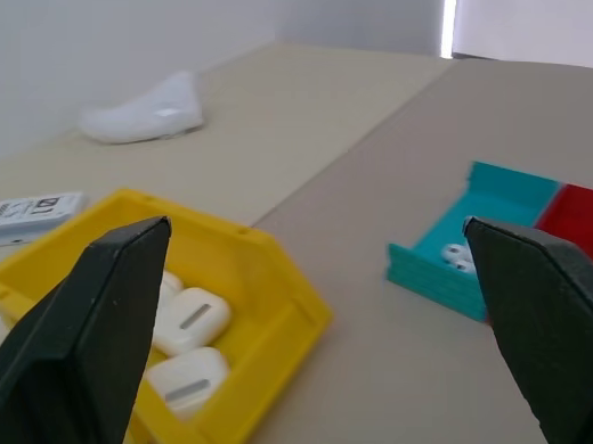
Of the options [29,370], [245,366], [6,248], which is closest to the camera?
[29,370]

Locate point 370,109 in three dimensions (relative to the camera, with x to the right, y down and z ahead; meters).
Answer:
(0.093, -0.144, 0.574)

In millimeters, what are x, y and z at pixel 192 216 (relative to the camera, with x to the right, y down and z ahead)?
(-65, -3, 276)

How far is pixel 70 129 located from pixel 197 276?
432mm

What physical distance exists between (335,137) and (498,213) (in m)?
0.21

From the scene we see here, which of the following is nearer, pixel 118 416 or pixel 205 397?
pixel 118 416

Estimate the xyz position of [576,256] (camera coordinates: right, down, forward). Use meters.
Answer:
(0.047, 0.006, 0.077)

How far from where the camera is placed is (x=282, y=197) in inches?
16.26

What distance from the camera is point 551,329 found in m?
0.07

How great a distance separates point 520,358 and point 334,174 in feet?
1.20

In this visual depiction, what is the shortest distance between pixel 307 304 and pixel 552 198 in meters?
0.21

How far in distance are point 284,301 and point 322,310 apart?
2.2cm

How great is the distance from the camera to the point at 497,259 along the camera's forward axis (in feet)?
0.30

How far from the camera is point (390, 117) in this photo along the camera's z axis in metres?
0.55

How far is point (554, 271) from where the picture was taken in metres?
0.07

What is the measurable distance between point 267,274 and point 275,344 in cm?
4.4

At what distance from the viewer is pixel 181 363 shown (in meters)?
0.23

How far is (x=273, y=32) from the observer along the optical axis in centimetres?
86.8

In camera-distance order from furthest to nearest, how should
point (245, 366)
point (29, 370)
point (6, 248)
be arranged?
1. point (6, 248)
2. point (245, 366)
3. point (29, 370)

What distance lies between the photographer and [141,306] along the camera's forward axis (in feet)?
0.27

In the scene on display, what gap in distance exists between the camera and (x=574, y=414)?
0.07 metres

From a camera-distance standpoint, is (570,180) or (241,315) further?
(570,180)

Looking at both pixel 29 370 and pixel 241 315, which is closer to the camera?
pixel 29 370
